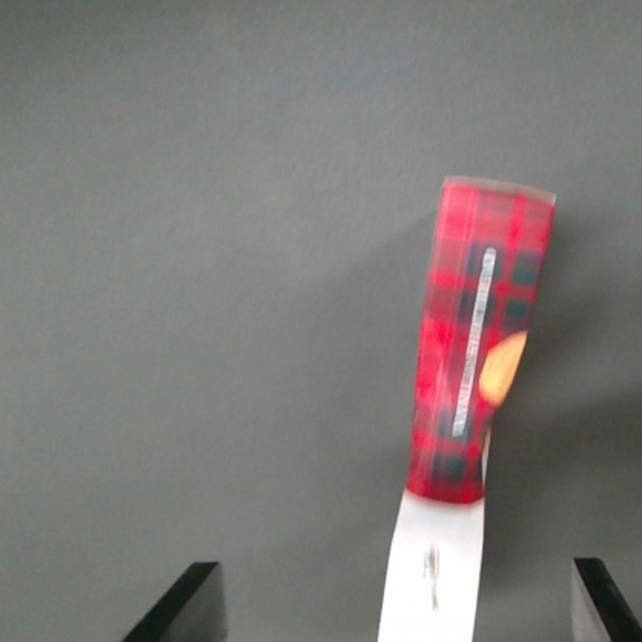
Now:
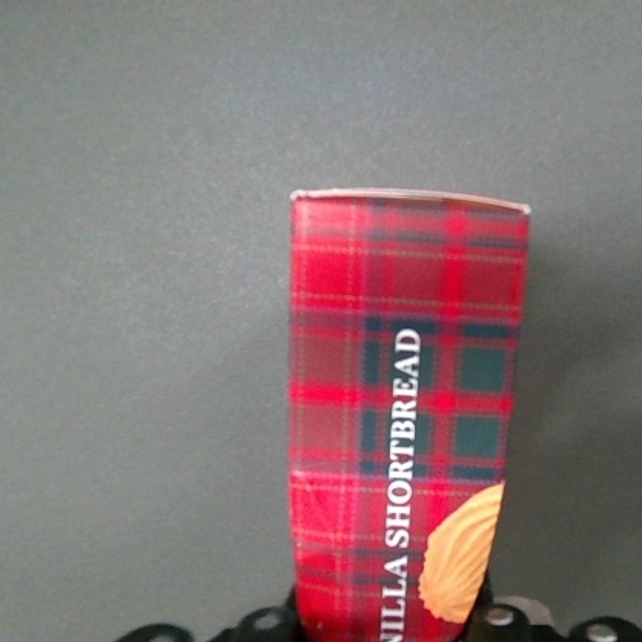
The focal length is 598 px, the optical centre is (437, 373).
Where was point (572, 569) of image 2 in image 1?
[561, 438]
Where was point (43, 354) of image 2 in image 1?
[230, 262]
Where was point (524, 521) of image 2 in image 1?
[533, 403]
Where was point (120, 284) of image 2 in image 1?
[288, 221]
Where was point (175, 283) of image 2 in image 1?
[325, 224]
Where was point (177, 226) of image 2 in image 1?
[331, 186]
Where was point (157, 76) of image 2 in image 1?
[331, 87]
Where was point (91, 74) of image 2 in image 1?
[287, 81]
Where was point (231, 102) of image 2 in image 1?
[377, 109]
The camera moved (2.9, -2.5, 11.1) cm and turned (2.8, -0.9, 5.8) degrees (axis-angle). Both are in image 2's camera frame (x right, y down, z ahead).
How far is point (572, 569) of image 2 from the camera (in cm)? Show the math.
In image 1: (561, 438)
Lens distortion: small
With the camera's turn undone = (561, 438) rotated by (-2.8, 0.9, -5.8) degrees = (579, 454)
Parallax in y = 454 - 569 = -115 px
Pixels from centre = 454 - 373 = 81 px
Depth = (focal length × move down - pixels from centre × move ahead) / parallax = (598 × (-2.5) - 81 × 11.1) / (-115) = (-1495 - 899.1) / (-115) = -2394.1 / (-115) = 20.8 cm
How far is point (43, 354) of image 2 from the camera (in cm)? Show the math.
In image 1: (230, 262)
Lens distortion: small
With the camera's turn undone = (230, 262) rotated by (-2.8, 0.9, -5.8) degrees = (233, 313)
Parallax in x = 233 - 43 = 190 px
Pixels from centre = 233 - 437 = -204 px
Depth = (focal length × move right - pixels from centre × move ahead) / parallax = (598 × 2.9 - (-204) × 11.1) / 190 = (1734.2 - (-2264.4)) / 190 = 3998.6 / 190 = 21.0 cm
